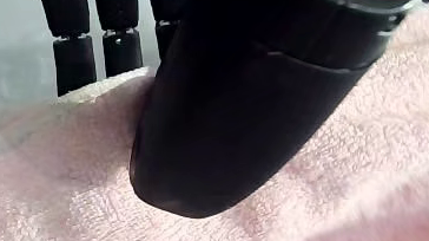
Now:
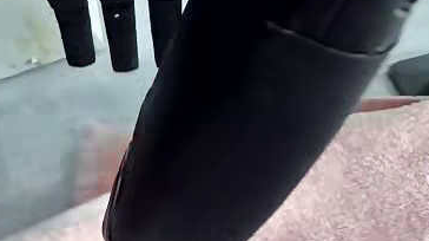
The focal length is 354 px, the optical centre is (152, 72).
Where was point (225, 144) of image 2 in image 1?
on the gripper
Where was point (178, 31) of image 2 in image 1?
on the gripper
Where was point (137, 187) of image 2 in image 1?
on the gripper
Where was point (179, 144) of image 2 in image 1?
on the gripper
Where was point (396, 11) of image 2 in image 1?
on the gripper
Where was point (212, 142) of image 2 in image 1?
on the gripper
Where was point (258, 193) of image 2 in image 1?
on the gripper
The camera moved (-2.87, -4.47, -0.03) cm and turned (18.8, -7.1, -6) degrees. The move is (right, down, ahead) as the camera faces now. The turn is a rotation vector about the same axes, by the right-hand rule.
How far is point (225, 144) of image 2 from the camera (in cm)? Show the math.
In image 1: it moves with the camera, so can't triangulate
Depth ≈ 6.2 cm
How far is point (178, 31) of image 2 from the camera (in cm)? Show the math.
In image 1: it moves with the camera, so can't triangulate
Depth ≈ 6.3 cm
